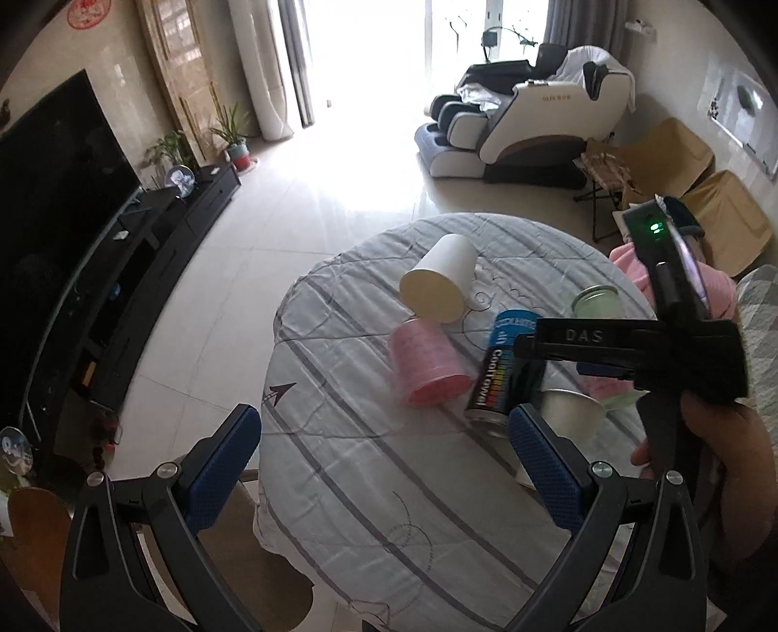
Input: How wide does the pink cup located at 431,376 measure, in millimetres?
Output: 58 mm
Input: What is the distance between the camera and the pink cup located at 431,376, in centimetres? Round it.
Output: 24 cm
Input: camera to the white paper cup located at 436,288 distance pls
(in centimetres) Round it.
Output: 29 cm
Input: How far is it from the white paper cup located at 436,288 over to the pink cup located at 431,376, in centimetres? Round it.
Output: 9 cm
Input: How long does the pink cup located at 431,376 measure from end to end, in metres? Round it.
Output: 0.08 m
